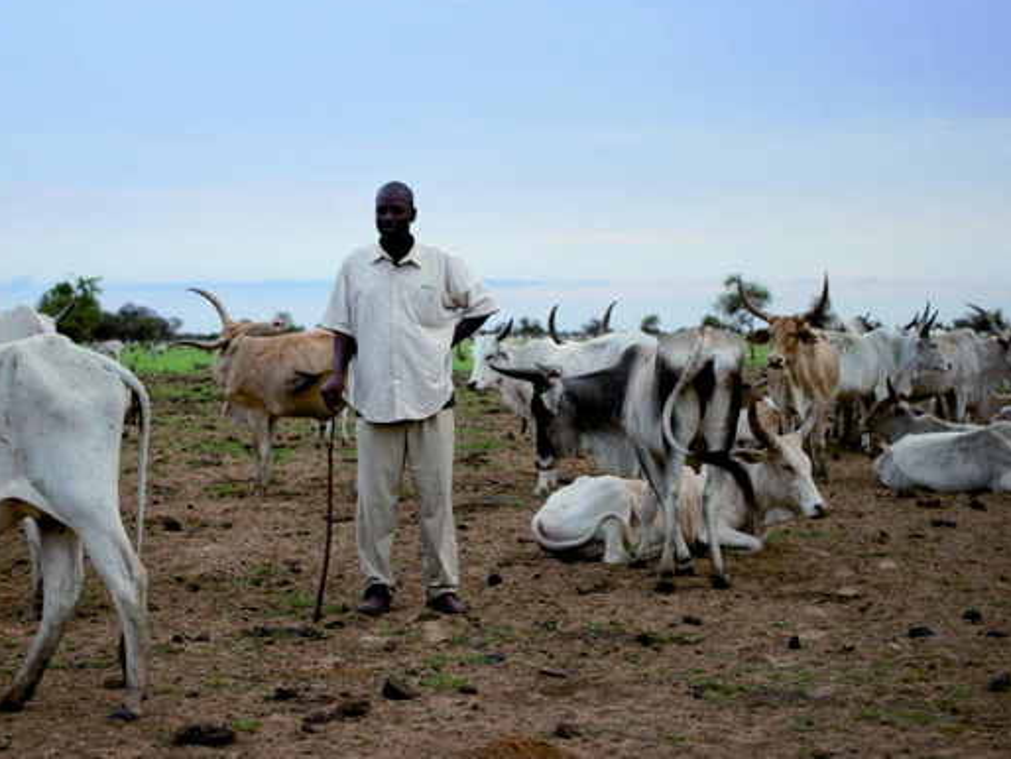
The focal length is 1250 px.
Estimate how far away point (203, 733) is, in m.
5.02
